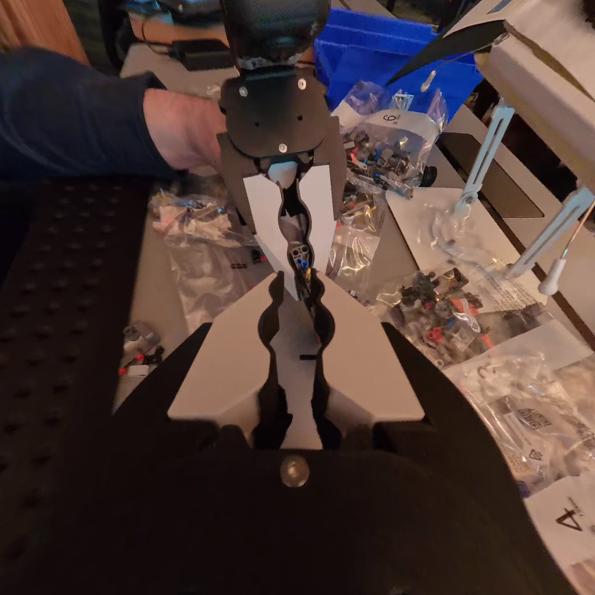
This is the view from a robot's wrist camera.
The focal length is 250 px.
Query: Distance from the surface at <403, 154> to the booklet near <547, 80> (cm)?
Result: about 20.9 centimetres
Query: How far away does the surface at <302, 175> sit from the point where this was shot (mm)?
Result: about 200 millimetres
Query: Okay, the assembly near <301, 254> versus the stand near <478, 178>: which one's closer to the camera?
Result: the assembly
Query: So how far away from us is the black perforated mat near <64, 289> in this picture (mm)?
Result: about 216 millimetres
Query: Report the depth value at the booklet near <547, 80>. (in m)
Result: about 0.198 metres
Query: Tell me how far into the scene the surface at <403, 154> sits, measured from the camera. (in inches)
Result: about 15.6 inches
